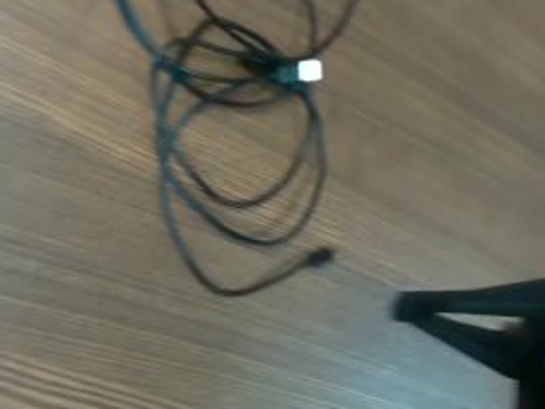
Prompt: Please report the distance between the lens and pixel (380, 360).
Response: 17.6 inches

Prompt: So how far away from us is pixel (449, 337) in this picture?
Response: 11.8 inches

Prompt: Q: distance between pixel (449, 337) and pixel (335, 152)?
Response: 7.0 inches

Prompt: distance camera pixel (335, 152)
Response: 17.4 inches

